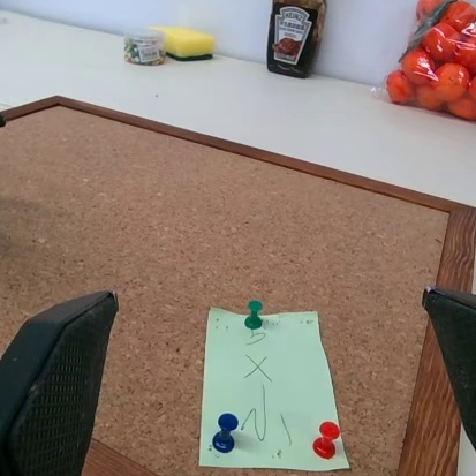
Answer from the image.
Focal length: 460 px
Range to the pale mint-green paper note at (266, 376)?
18.2 centimeters

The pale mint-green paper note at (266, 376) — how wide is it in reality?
5.0 centimeters

